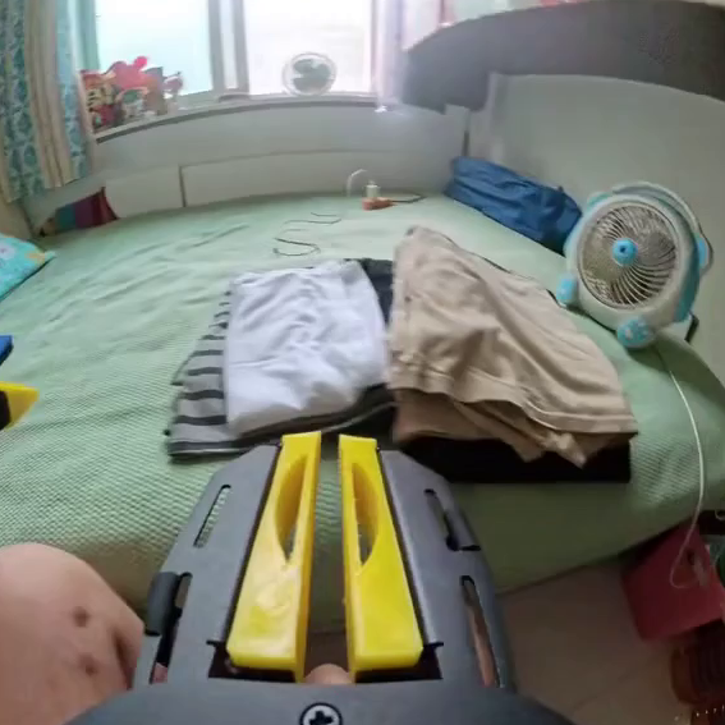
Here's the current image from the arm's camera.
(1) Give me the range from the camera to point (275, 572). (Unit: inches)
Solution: 2.5 in
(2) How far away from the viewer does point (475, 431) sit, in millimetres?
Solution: 299 mm
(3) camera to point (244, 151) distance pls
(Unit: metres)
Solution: 1.274 m
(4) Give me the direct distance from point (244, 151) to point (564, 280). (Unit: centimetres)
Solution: 124.8 cm
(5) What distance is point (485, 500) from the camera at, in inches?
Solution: 11.4 in
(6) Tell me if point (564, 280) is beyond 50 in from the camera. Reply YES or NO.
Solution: NO
